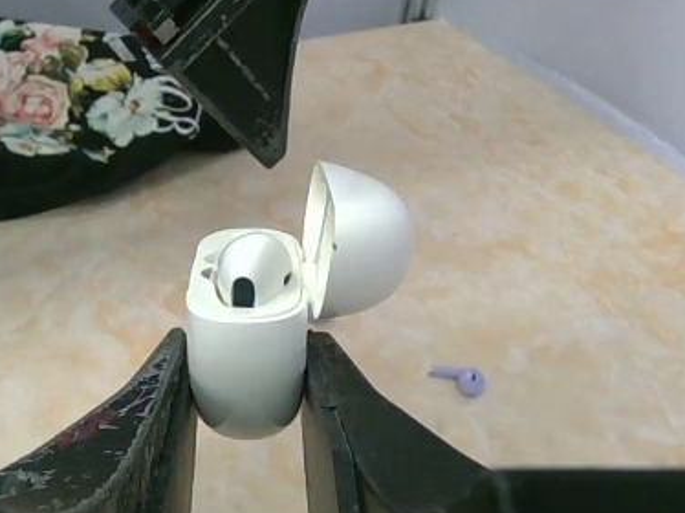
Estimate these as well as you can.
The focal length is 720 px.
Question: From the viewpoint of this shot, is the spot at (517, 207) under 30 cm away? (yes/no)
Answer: No.

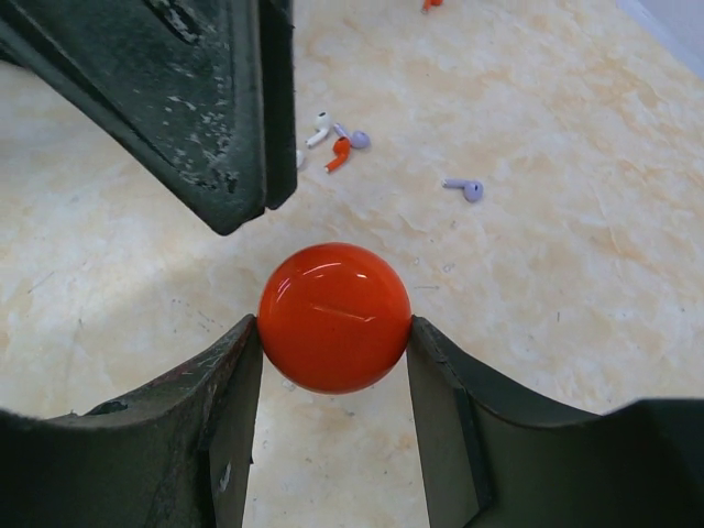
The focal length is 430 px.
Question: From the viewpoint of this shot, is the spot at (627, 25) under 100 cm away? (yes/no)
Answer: Yes.

